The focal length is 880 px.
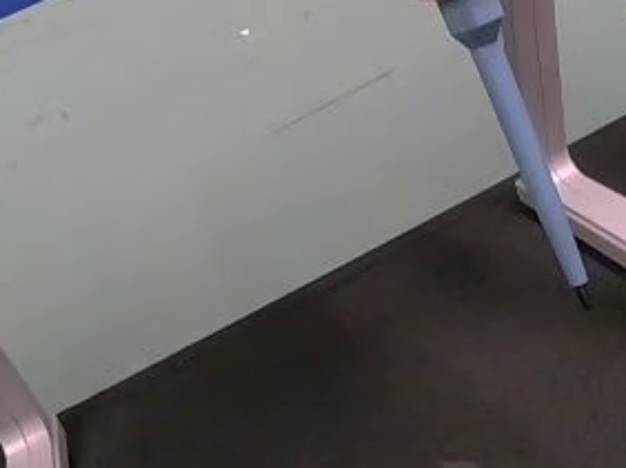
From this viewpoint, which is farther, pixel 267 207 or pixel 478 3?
pixel 267 207

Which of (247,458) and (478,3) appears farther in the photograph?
(247,458)

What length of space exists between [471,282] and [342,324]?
59mm

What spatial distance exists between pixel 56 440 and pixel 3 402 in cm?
3.0

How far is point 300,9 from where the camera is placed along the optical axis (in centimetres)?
66.7

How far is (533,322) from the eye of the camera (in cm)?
35.5

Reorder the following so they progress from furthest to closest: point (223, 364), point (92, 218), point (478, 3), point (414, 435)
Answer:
1. point (92, 218)
2. point (223, 364)
3. point (414, 435)
4. point (478, 3)

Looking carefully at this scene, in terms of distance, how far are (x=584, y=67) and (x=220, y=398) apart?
1.738 feet

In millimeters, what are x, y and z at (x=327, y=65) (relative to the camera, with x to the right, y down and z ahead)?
(11, -133, 690)

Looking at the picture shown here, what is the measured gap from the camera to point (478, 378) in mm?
341

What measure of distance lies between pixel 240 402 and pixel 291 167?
35.5cm

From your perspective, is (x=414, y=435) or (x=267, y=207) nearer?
(x=414, y=435)

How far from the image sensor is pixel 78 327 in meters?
0.709

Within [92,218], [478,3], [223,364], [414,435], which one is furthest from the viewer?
[92,218]

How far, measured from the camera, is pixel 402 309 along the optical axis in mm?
389

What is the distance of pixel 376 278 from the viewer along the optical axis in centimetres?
41.4

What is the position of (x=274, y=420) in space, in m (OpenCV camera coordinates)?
(-0.016, 0.076, 0.366)

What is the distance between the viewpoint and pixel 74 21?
619 mm

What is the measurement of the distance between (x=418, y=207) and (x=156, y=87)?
247 mm

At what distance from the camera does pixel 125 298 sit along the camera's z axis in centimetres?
71.2

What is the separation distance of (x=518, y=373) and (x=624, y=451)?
0.054m

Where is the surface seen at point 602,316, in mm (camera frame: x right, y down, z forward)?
(108, 30, 343)

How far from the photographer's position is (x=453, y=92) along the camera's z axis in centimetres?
72.9
